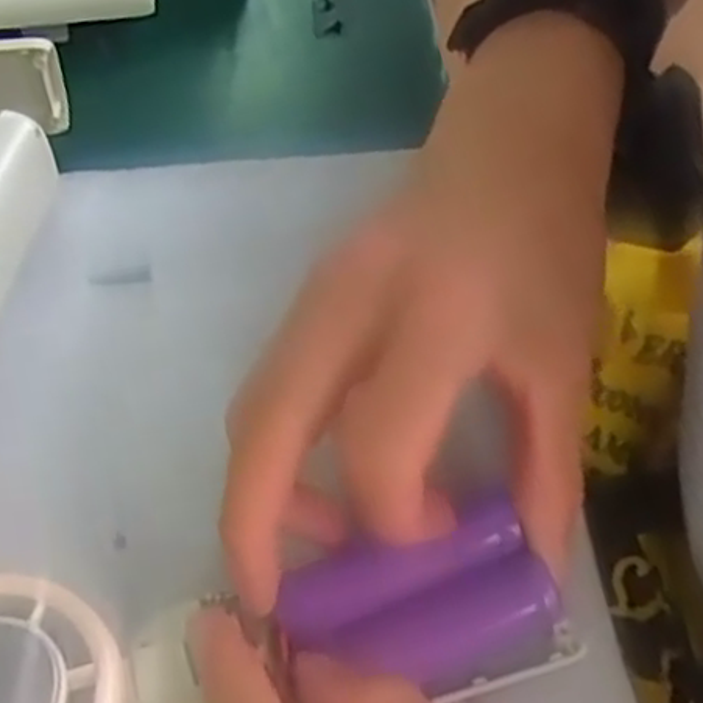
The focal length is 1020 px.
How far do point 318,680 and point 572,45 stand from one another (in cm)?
18.7

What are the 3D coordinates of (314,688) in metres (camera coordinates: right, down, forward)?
(-0.008, 0.071, 0.224)

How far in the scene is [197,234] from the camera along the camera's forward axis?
1.170 feet

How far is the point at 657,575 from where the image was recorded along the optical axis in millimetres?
387

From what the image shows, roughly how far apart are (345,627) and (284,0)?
0.949 ft

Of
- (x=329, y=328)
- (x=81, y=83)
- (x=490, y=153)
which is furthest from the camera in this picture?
(x=81, y=83)

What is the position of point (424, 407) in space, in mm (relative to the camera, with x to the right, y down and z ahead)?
(16, 12, 226)

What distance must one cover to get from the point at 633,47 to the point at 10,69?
0.722 feet

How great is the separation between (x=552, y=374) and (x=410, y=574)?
0.06 metres

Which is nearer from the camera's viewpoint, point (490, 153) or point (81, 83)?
point (490, 153)

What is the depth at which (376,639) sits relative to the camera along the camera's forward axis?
251mm

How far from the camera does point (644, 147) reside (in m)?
0.32

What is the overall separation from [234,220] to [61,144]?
0.09 meters

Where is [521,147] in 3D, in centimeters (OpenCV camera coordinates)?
(4.5, -5.5, 27.2)

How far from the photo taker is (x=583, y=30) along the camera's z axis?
0.30 meters

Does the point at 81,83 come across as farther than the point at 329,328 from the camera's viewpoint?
Yes

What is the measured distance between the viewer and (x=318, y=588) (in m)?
0.26

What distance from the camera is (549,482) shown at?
0.26m

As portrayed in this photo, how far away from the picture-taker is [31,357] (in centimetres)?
31.9

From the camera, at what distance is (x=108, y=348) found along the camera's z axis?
32.7 cm

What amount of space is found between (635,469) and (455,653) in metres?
0.18

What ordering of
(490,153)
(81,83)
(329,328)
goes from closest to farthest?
(329,328) < (490,153) < (81,83)
